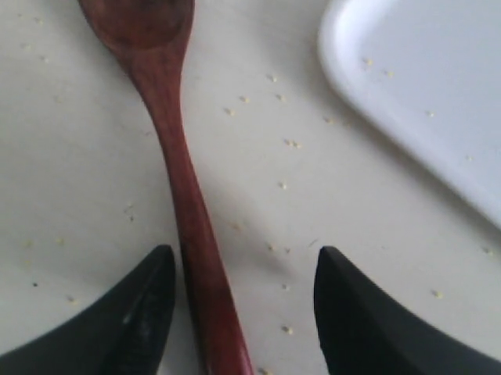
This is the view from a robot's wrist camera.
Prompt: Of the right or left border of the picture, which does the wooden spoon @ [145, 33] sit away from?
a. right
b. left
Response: a.

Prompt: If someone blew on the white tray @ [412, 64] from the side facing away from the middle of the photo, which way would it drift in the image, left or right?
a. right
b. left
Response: b.

